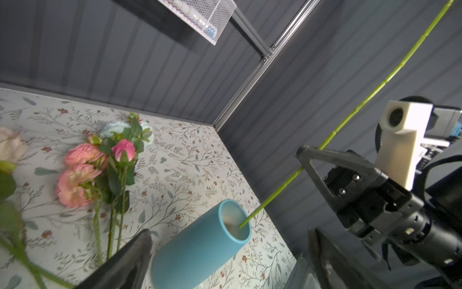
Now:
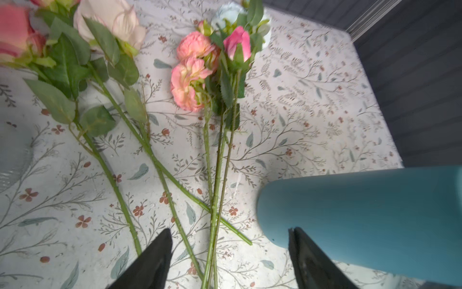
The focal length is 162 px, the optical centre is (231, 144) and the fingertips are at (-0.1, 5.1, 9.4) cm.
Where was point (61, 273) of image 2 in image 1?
out of view
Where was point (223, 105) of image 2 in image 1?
[113, 195]
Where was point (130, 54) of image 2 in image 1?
[8, 170]
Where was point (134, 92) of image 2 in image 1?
[9, 203]
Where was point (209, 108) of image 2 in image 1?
[99, 200]
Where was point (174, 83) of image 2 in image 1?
[62, 186]
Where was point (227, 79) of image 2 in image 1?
[116, 175]
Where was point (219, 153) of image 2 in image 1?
[110, 237]
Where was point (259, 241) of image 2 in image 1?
out of view
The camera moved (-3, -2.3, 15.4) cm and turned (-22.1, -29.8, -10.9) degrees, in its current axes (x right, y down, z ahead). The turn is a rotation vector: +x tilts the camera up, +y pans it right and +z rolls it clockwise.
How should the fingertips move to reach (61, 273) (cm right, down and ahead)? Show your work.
Same point in image 1: out of view, so can't triangulate
Estimated depth ≈ 17.4 cm
Right of the camera ≈ -18.3 cm
Down from the camera ≈ 13.0 cm
Offset = (right, down, depth) - fingertips = (-18.3, 13.0, 17.4) - (-0.1, 5.1, 9.4) = (-18.2, 7.9, 8.0) cm
Between the fingers? no
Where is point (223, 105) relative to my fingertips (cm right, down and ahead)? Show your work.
Same point in image 1: (113, 195)
Lens distortion: small, but non-square pixels can throw off triangulation
Estimated depth ≈ 26.9 cm
Right of the camera ≈ -1.2 cm
Down from the camera ≈ -6.0 cm
Offset = (right, down, depth) - fingertips = (-1.2, -6.0, 26.9) - (-0.1, 5.1, 9.4) = (-1.1, -11.1, 17.5) cm
Between the fingers? no
